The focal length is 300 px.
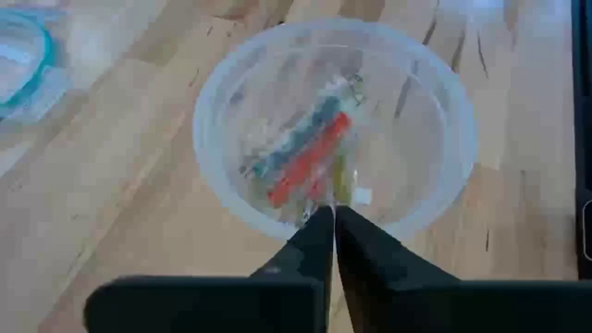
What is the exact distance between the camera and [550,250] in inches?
9.25

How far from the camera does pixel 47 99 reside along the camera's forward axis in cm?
29.3

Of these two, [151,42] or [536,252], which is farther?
[151,42]

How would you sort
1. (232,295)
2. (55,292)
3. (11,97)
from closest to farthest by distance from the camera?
(232,295), (55,292), (11,97)

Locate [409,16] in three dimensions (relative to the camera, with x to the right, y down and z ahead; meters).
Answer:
(0.127, -0.177, 0.341)

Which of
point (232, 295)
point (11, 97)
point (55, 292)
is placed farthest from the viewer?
point (11, 97)

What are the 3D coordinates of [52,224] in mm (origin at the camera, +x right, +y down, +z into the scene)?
(-197, 44, 237)

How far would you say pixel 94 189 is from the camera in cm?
25.3

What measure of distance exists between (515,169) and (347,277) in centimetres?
25.5

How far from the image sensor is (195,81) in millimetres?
311

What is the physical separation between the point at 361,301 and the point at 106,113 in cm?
30.8

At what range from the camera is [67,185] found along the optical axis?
254 mm

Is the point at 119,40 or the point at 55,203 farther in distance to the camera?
the point at 119,40

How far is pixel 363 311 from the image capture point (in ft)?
0.23

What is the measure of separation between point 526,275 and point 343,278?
0.22 metres

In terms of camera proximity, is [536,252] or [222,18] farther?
[222,18]

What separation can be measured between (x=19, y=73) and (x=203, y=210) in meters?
0.25

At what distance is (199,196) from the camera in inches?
10.00

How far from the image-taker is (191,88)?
306 mm

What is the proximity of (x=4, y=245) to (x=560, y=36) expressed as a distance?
0.58 meters

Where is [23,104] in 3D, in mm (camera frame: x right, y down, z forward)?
(-269, -64, 290)

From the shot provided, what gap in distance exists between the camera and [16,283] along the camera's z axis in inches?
8.48
